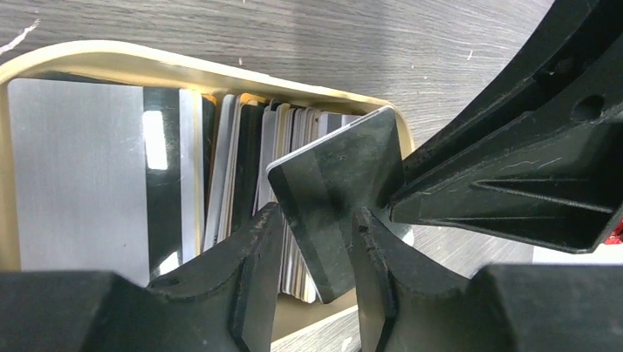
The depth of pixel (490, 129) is 149 millimetres.
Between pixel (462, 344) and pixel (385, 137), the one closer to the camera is pixel (462, 344).
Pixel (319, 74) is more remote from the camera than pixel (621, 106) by 100 millimetres.
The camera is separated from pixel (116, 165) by 124 millimetres.
